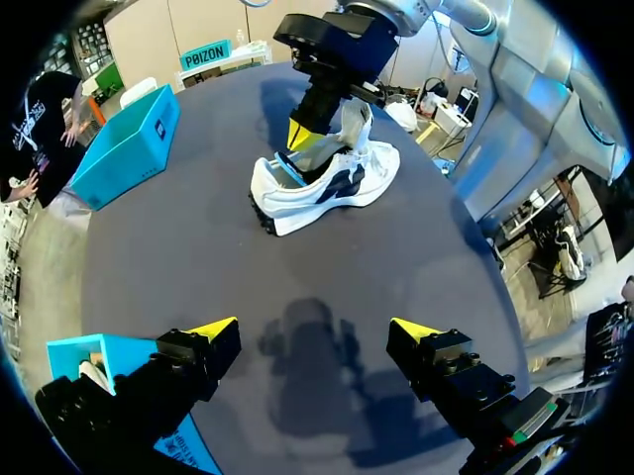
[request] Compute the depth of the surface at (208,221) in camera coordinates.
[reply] 34.7 centimetres
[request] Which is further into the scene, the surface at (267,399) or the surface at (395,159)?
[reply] the surface at (395,159)
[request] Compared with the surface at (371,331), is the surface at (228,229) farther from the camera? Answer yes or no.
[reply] yes
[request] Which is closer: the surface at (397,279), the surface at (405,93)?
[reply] the surface at (397,279)
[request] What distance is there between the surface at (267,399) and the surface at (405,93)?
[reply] 306.0 centimetres
